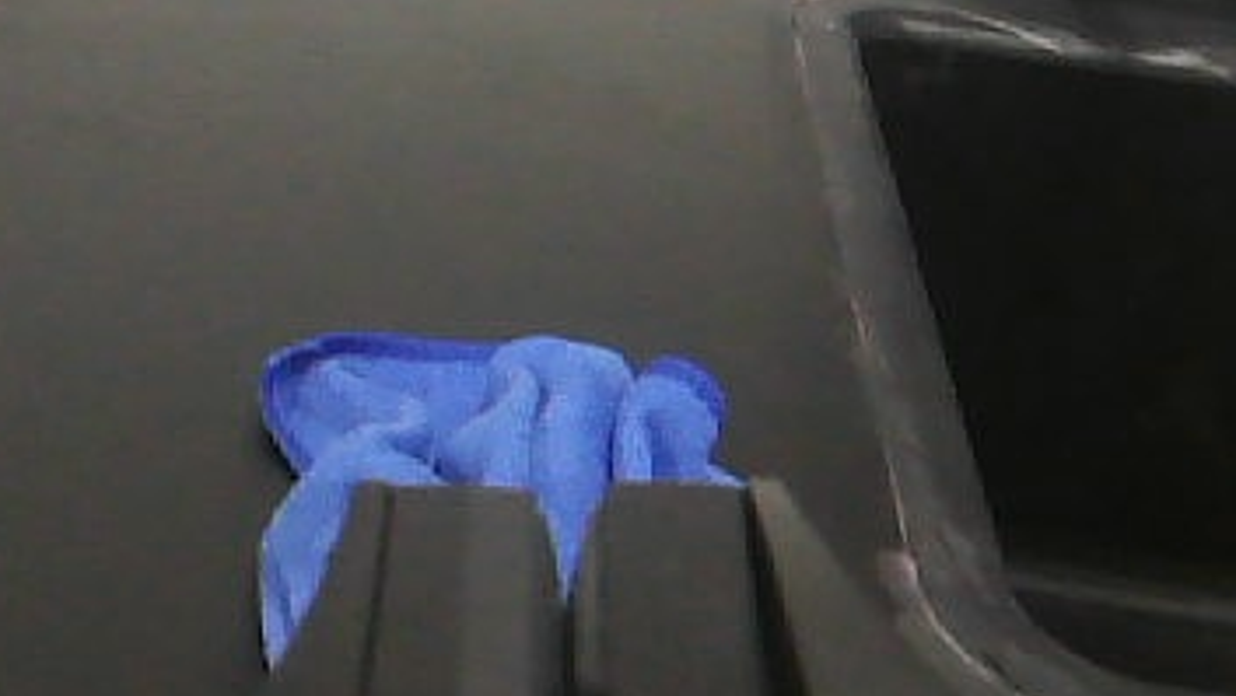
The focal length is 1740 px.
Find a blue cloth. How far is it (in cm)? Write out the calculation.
Pixel: (554, 417)
Opposite edges: (281, 503), (719, 393)
Apparent size = √((719 - 281)² + (503 - 393)²) = 452 px
Real size ≈ 9.8 cm
Distance from the camera = focal length × real size / apparent size = 1740 × 9.8 / 452 = 37.7 cm
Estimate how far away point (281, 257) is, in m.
0.506
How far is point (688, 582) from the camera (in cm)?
10.6
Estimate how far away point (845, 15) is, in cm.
75.0
